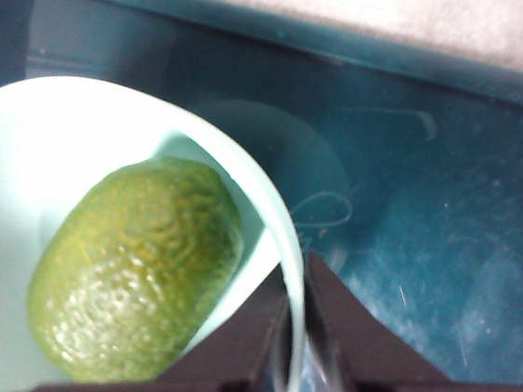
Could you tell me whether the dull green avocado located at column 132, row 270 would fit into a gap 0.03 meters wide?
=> no
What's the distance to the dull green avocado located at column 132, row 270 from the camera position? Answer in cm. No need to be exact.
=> 11 centimeters
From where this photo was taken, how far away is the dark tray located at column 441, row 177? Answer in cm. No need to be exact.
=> 14 centimeters
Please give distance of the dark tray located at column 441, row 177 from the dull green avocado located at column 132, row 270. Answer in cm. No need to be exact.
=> 10 centimeters
